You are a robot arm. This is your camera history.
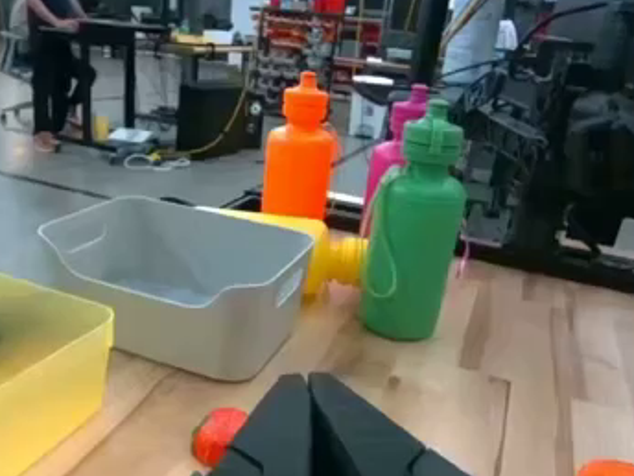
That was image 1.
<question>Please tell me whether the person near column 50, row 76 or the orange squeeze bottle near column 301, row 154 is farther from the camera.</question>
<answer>The person.</answer>
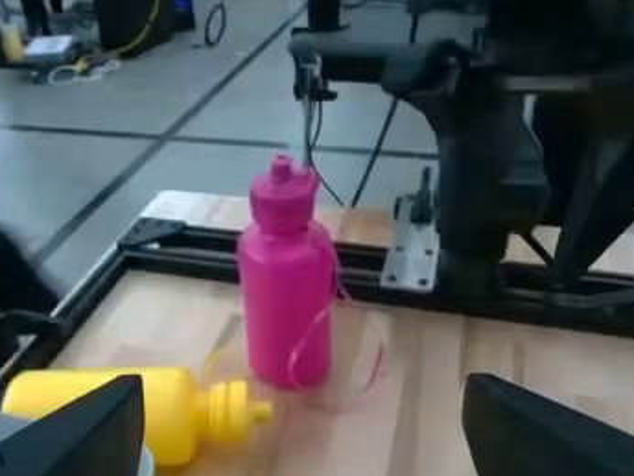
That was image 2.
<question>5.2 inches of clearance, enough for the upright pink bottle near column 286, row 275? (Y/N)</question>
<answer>Y.</answer>
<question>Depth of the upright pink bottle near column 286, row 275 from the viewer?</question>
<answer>~17.2 inches.</answer>
